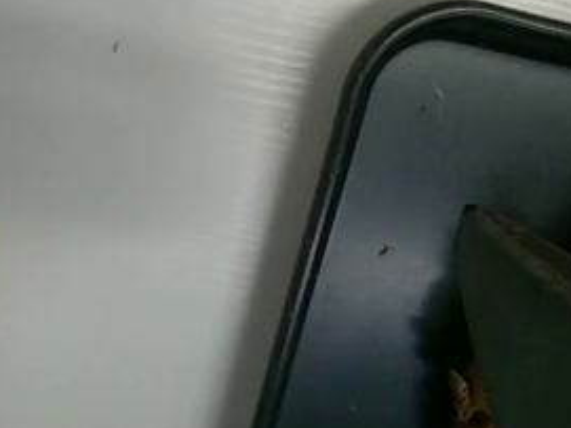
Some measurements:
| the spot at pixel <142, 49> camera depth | 10.5 inches |
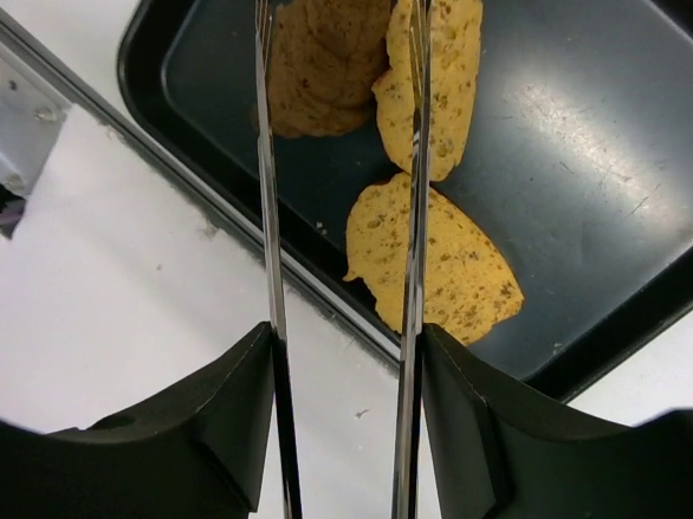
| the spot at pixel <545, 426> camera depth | 2.6 inches |
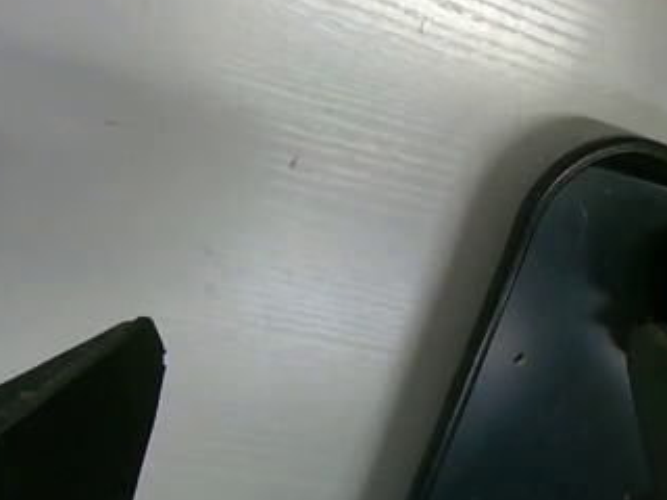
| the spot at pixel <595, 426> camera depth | 13.5 inches |
